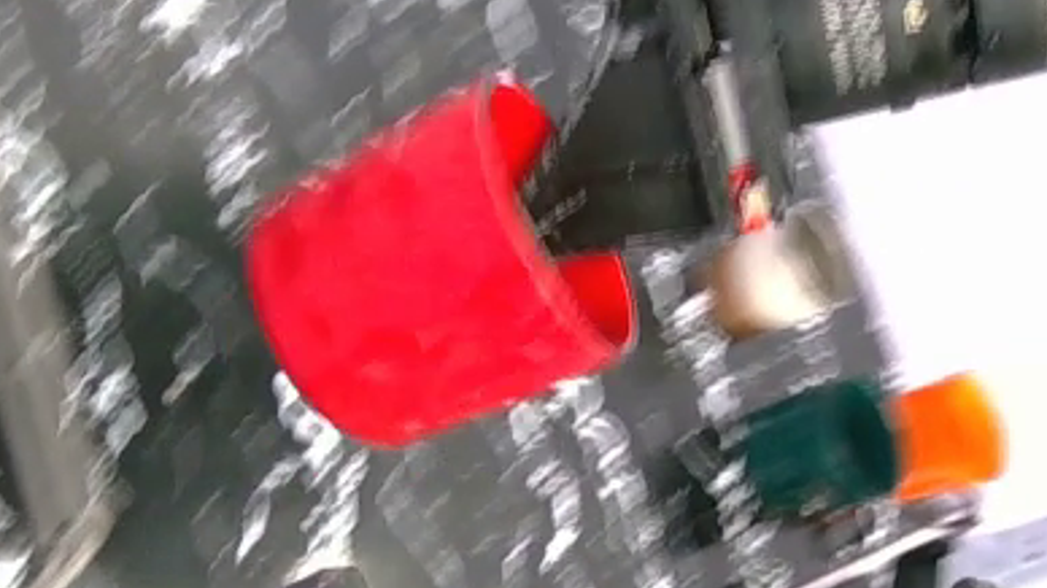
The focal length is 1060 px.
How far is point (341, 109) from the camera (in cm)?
56.8
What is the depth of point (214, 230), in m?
0.49
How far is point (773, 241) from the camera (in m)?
0.71
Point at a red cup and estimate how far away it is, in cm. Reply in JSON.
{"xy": [414, 308], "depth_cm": 27.7}
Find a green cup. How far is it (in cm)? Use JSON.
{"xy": [821, 454], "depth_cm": 68.7}
